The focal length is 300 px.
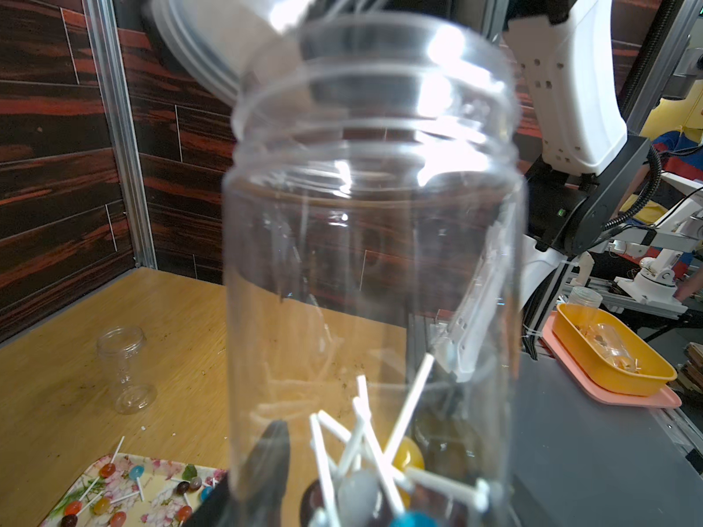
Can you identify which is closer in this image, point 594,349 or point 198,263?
point 594,349

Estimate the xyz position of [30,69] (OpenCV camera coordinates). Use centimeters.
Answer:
(-54.5, -30.8, 52.8)

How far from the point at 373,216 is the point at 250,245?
3.3 centimetres

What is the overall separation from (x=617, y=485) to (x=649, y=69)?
2.125 ft

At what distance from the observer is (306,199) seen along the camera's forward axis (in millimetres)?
69

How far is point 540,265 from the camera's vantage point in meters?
0.341

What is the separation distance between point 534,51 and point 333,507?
0.974ft

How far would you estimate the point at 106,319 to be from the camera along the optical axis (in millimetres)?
603

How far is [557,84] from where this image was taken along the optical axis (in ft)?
0.768

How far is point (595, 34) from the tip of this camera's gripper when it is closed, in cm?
29.2

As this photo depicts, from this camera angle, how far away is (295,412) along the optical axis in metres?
0.064

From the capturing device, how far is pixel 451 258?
8.6 cm

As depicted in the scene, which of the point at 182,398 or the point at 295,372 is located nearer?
the point at 295,372

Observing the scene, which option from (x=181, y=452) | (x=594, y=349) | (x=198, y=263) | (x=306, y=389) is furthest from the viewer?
(x=198, y=263)

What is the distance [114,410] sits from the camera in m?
0.453

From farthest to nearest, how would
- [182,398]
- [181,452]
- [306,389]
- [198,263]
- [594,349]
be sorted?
[198,263] > [594,349] > [182,398] > [181,452] > [306,389]

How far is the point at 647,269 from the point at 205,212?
1.402 m

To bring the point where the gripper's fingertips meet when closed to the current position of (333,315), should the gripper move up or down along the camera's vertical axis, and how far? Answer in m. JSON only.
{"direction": "up", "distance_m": 0.040}

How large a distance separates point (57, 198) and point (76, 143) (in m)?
0.109

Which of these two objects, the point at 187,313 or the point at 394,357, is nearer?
the point at 394,357

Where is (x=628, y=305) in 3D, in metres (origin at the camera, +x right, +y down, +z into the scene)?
(0.903, 0.129, 0.925)

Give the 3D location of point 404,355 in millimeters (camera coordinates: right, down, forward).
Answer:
(13, 21, 70)

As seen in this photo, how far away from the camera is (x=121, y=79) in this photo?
2.134 ft

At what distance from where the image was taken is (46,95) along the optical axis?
1.824ft

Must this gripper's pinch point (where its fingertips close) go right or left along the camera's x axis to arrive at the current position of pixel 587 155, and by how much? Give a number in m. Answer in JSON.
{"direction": "right", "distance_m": 0.224}

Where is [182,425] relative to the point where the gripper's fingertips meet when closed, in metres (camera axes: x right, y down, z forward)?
(-0.255, 0.174, 0.352)

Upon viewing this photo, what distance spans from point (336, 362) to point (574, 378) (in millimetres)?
760
